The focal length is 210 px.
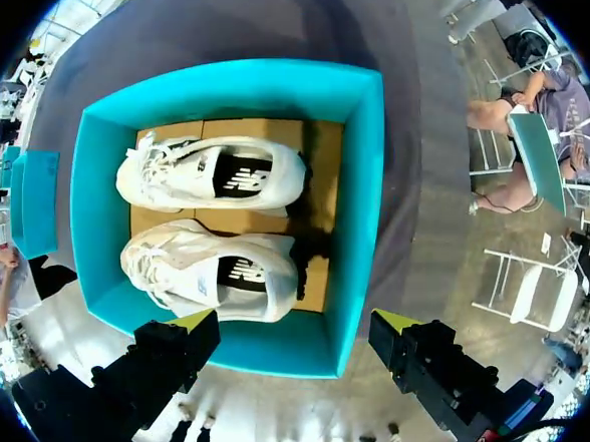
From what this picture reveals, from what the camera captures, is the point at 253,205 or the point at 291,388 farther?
the point at 291,388

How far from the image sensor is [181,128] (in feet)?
0.92

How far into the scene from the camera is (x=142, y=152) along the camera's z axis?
7.92 inches

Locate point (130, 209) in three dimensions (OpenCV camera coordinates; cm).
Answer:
(-29.5, -2.4, 29.8)

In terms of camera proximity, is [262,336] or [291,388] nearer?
[262,336]

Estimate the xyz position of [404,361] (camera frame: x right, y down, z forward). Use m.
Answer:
(0.044, 0.055, 0.062)

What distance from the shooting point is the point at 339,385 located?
1.22 metres

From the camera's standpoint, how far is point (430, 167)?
0.28m

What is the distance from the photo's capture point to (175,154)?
0.20 metres

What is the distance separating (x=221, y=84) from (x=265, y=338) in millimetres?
290

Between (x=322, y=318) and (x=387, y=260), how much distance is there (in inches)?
5.23

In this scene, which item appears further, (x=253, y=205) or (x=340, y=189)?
(x=340, y=189)

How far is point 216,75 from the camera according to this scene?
0.16 meters

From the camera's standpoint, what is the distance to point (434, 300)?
30.7cm

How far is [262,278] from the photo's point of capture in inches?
10.06

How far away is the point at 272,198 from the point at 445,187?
0.29 metres

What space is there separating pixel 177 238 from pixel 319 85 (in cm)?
23.8
